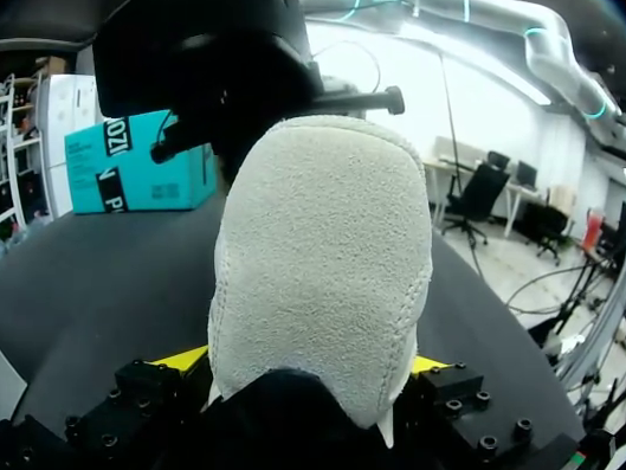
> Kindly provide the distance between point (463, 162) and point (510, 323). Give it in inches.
148.4 inches
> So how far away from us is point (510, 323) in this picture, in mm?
166 millimeters
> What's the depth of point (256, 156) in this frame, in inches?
2.8 inches
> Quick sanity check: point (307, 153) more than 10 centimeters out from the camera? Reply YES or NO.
NO
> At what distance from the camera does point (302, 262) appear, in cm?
6.5 centimeters
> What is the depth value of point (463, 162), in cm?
311.2 centimeters
